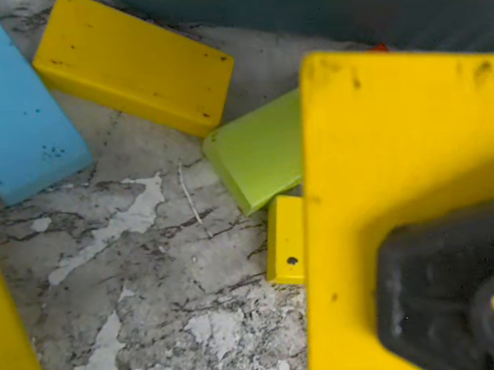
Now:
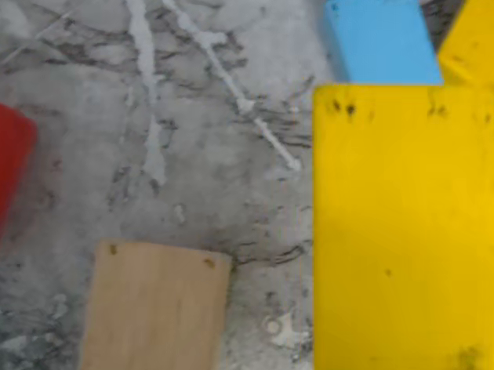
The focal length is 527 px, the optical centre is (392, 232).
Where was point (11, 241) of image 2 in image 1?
out of view
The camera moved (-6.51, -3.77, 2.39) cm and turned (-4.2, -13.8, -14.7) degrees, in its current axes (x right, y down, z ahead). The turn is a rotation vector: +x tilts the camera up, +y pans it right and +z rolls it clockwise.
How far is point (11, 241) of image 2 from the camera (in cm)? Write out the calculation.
Same point in image 1: out of view, so can't triangulate
Depth by eye ≈ 14.1 cm
